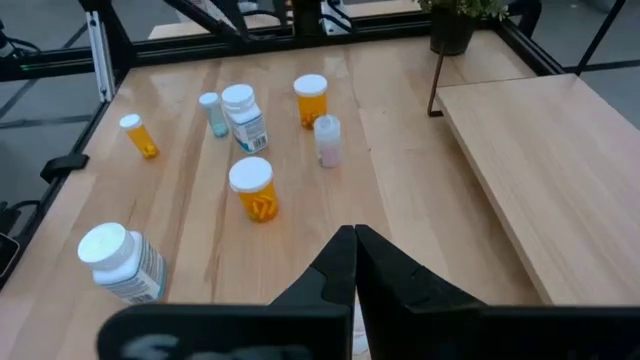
Sideways adjustment for the white cap at pixel (252,171)?
(A) right by 8.3 cm
(B) left by 8.3 cm
Answer: (B)
Estimate the vertical offset, in the gripper's frame, from the end-effector axis to the bottle at pixel (125,263).
(A) up by 10.9 cm
(B) down by 10.9 cm
Answer: (B)
lateral delta fingertips to the bottle at pixel (125,263)
(A) left by 18.1 cm
(B) right by 18.1 cm
Answer: (A)
If the hand keeps moving straight where it points, how far until the fingertips are level with the white cap at pixel (252,171)?
(A) 22.4 cm
(B) 46.8 cm
(C) 32.4 cm
(D) 15.5 cm
Answer: (A)
